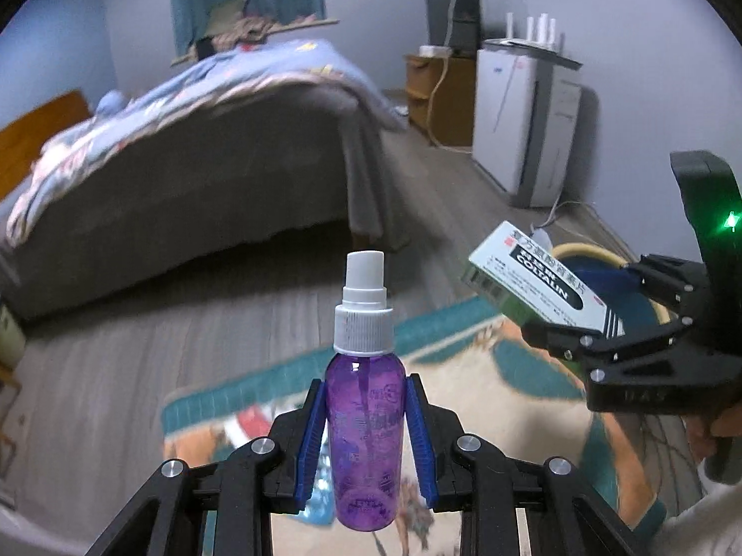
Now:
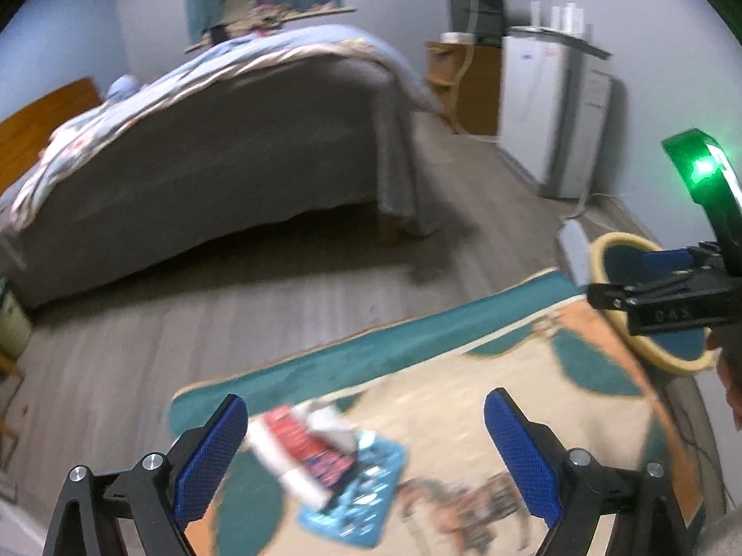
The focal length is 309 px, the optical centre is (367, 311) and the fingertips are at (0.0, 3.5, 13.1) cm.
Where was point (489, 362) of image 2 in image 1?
[433, 369]
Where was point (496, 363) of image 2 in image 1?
[439, 369]
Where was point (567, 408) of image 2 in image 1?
[505, 409]
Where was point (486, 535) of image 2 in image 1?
[426, 519]
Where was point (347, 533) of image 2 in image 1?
[306, 514]
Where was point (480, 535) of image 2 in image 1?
[421, 519]
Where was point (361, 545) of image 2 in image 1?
[319, 525]
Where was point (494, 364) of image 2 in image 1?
[437, 370]
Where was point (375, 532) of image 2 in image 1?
[330, 514]
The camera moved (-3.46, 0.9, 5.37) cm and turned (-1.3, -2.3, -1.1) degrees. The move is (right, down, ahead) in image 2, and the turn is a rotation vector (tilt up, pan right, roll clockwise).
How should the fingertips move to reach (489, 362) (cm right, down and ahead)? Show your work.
Same point in image 1: (433, 369)
Lens distortion: too large to triangulate
Depth by eye ≈ 28.9 cm
Right of the camera ≈ 12.2 cm
Down from the camera ≈ 5.2 cm
From the fingertips = (right, down, depth) − fingertips = (12.2, 5.2, 28.9) − (0.0, 3.5, 13.1) = (12.2, 1.7, 15.8) cm
Between the fingers? no
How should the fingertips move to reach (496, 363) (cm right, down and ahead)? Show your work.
Same point in image 1: (439, 369)
Lens distortion: too large to triangulate
Depth by eye ≈ 28.8 cm
Right of the camera ≈ 12.9 cm
Down from the camera ≈ 5.2 cm
From the fingertips = (right, down, depth) − fingertips = (12.9, 5.2, 28.8) − (0.0, 3.5, 13.1) = (12.9, 1.7, 15.7) cm
Between the fingers? no
